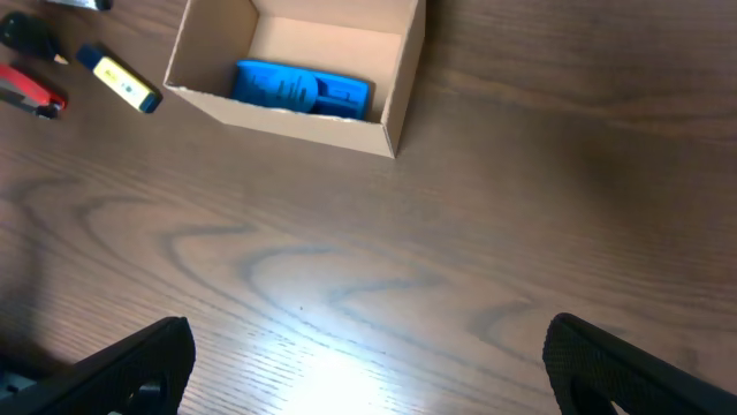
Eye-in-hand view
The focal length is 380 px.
Please find the distance between the highlighter at (139, 96) and the gripper's fingertips. Give it in inches. -> 16.8
